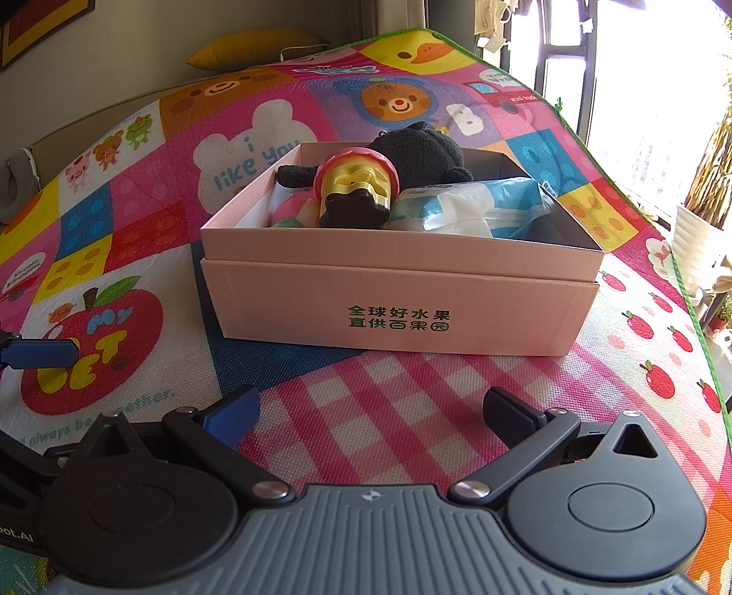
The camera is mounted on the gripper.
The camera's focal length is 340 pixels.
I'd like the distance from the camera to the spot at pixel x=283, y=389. 16.0 cm.
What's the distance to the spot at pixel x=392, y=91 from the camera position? 37.0 cm.
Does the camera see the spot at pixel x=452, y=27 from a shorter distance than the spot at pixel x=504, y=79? No.
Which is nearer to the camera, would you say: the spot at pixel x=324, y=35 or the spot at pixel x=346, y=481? The spot at pixel x=346, y=481.
